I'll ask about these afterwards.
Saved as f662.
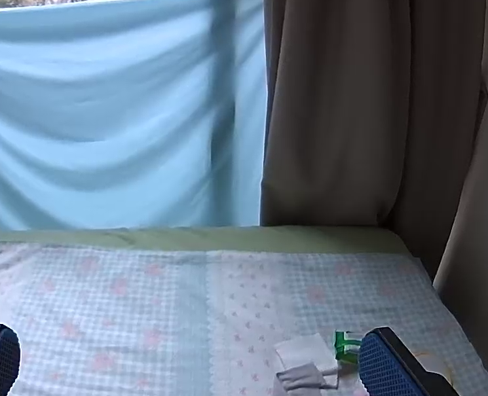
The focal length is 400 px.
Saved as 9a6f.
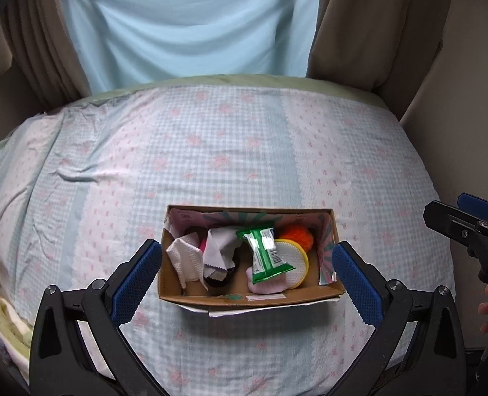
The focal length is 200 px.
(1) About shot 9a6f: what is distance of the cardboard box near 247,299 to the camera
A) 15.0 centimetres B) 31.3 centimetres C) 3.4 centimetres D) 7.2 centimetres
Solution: B)
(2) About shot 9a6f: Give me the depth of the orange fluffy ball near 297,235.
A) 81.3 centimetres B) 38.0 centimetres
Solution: B)
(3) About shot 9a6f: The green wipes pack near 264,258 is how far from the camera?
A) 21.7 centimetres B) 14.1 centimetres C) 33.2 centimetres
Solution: C)
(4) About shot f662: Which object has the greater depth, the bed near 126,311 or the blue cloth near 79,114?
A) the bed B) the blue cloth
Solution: B)
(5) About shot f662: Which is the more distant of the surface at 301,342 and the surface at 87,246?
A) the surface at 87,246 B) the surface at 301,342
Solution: A)
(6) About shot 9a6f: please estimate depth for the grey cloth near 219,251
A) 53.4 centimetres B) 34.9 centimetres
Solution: B)
